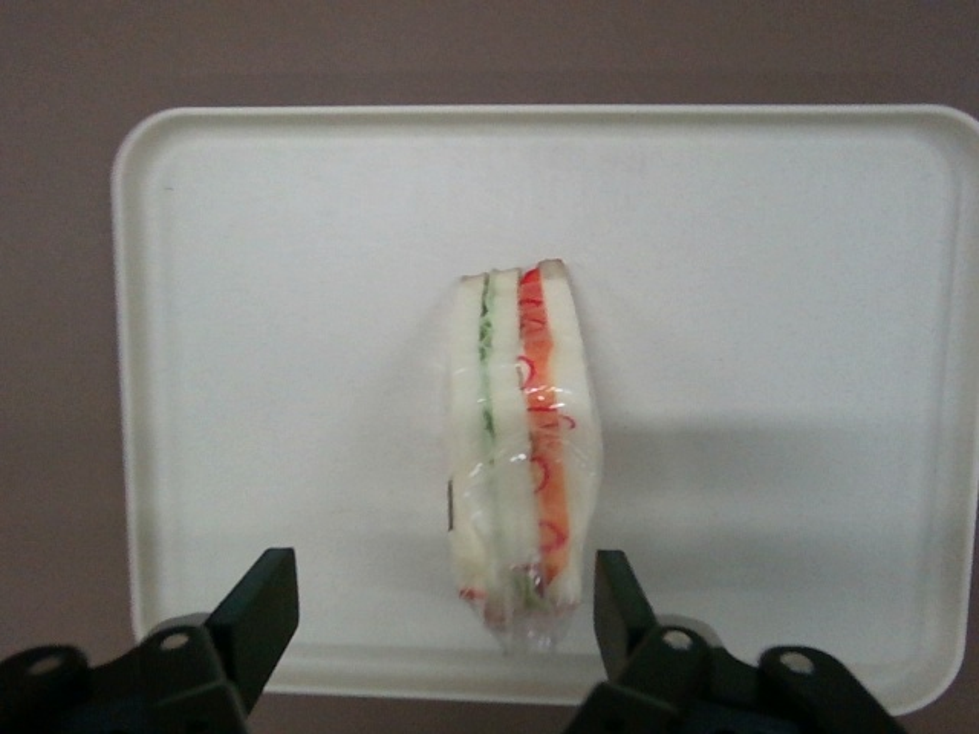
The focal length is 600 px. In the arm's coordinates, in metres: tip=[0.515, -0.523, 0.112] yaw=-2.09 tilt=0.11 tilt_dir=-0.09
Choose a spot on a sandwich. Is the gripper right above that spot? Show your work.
Sandwich: pixel (519, 474)
Where the gripper would land: (458, 537)
Error right in the image: about 0.019 m
Error up in the image: about 0.019 m
Image right, in the arm's axes = (cos(yaw), sin(yaw)) = (cos(-2.09), sin(-2.09)) = (-0.496, -0.868)
Image up, in the arm's axes = (-sin(yaw), cos(yaw)) = (0.868, -0.496)
Move = error right * image right + error up * image up = 0.019 * (-0.496, -0.868) + 0.019 * (0.868, -0.496) = (0.007, -0.026) m
Target = tip + move = (0.515, -0.523) + (0.007, -0.026) = (0.522, -0.549) m
Length of the move = sqrt(0.007^2 + (-0.026)^2) = 0.027 m
Lined up (within 0.02 m)? 0.027 >= 0.02, so no
